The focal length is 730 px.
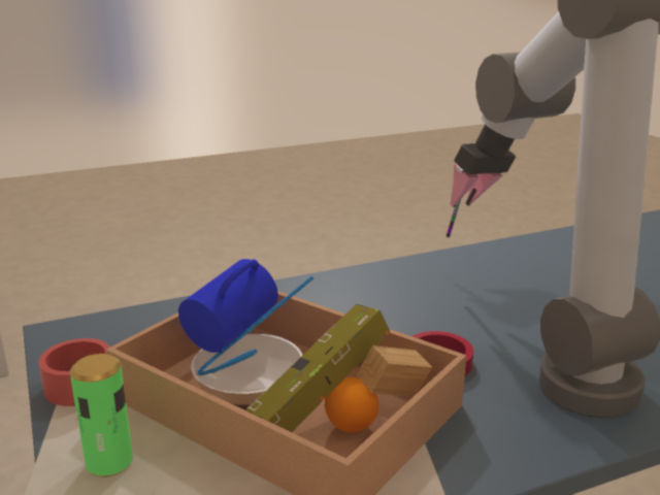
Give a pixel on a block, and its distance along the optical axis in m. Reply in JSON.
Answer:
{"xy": [393, 371], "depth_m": 0.872}

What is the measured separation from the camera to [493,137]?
3.697 feet

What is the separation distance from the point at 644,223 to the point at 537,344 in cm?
61.6

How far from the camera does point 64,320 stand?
46.17 inches

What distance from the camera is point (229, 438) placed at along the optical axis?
0.844 m

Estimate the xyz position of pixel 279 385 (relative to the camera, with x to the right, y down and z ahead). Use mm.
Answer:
(-59, 163, 869)

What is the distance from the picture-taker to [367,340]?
0.907 m

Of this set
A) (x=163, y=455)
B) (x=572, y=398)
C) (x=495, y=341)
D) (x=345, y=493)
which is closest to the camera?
(x=345, y=493)

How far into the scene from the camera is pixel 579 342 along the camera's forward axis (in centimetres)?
91.0

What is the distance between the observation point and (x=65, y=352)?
3.319 feet

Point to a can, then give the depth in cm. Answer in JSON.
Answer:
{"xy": [102, 414], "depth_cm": 79.6}

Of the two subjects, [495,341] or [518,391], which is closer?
[518,391]

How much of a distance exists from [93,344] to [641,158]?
0.747 metres

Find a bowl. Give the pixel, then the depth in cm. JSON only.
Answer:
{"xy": [246, 371], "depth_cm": 101.9}

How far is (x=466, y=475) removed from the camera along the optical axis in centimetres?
83.3

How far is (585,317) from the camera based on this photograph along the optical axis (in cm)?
89.6

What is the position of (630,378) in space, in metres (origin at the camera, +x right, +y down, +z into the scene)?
(0.389, 0.170, 0.951)

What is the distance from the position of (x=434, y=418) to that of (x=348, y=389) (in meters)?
0.114

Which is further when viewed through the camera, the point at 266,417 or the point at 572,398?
the point at 572,398

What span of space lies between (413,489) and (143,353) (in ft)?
1.329
